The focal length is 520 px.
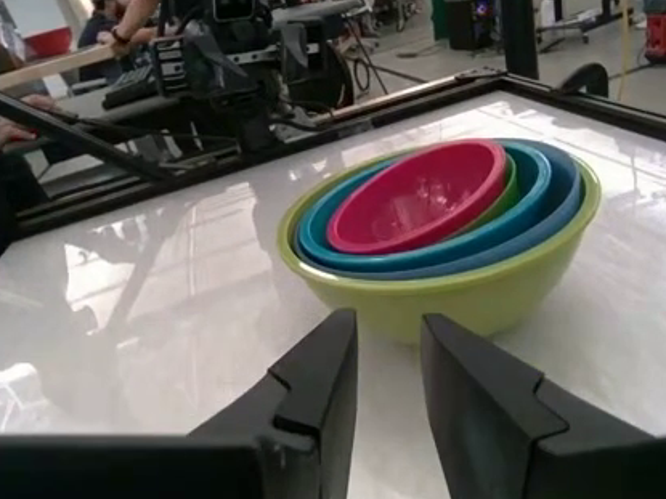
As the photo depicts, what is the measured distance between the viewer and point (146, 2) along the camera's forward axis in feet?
1.734

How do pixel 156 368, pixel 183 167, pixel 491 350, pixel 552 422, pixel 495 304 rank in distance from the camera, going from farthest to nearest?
pixel 183 167 > pixel 156 368 > pixel 495 304 > pixel 491 350 > pixel 552 422

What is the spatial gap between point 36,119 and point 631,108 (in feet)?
2.440

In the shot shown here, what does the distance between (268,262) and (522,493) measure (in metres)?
0.420

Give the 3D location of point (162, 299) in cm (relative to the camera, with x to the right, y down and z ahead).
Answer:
(-14.7, 4.3, 45.3)

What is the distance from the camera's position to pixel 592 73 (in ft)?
2.125

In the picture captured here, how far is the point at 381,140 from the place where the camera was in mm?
690

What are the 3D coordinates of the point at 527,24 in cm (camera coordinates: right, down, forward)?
(82.3, -95.3, 217.5)

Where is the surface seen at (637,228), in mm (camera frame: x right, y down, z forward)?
(223, -15, 375)

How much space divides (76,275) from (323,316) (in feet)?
0.970

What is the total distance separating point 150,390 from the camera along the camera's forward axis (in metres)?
0.359

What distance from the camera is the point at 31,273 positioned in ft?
1.851

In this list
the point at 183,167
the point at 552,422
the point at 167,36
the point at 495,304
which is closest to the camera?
the point at 552,422

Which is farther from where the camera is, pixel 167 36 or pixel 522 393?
pixel 167 36

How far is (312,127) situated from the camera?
2.440 feet

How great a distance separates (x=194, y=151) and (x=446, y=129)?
14.14 inches

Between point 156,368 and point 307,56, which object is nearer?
point 156,368

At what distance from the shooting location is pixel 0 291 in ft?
1.779

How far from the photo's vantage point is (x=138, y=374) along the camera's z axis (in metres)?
0.374

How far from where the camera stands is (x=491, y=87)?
30.92 inches

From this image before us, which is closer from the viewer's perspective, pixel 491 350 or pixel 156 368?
pixel 491 350

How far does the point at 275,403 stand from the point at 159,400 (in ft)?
1.025

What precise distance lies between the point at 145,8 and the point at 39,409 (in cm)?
39.2
